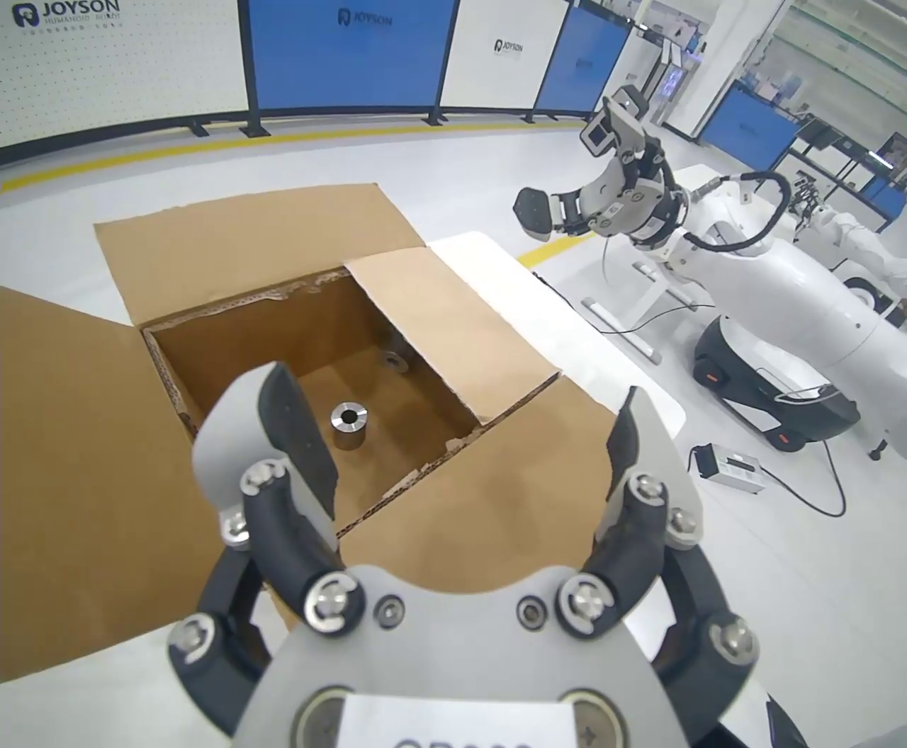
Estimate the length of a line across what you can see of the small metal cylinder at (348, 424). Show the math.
Actual span ≈ 5.9 cm
Edges: (348, 401), (348, 450)
Span in pixels = 450 − 401 = 49 px
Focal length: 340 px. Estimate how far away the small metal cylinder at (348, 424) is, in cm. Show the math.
Distance = focal length × actual span / span in pixels = 340 × 5.9 / 49 = 40.9 cm
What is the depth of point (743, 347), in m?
1.429
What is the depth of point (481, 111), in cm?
295.4
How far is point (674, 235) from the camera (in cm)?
34.7
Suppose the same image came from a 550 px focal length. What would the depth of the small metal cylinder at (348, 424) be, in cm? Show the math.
Distance = focal length × actual span / span in pixels = 550 × 5.9 / 49 = 66.2 cm
